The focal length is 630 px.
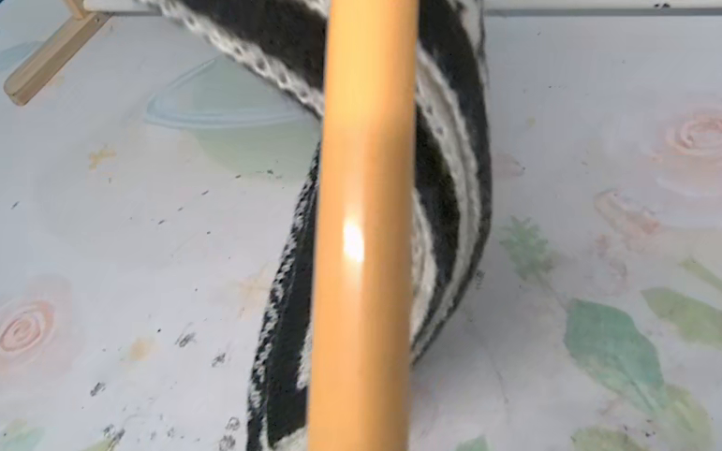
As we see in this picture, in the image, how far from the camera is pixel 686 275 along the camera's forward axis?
29.2 centimetres

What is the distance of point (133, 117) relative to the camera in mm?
476

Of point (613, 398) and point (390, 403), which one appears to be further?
point (613, 398)

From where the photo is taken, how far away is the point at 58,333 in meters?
0.358

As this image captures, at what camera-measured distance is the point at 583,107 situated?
14.55 inches

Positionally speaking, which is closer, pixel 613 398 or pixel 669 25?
pixel 613 398

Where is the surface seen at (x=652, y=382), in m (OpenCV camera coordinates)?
(0.117, 0.057, 0.268)

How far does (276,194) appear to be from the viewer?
38.6 centimetres

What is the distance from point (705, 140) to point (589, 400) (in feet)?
0.501

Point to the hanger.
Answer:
[367, 58]

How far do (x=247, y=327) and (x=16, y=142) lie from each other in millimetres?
295

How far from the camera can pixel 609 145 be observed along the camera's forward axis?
0.348 meters

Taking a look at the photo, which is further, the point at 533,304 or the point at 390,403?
the point at 533,304

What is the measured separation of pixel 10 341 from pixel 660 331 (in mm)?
339

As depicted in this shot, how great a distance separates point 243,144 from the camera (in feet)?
1.390

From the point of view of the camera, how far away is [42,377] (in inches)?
13.46

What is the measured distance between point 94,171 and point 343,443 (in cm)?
42.2

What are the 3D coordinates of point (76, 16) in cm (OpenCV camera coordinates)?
(-27.9, -19.2, 59.0)
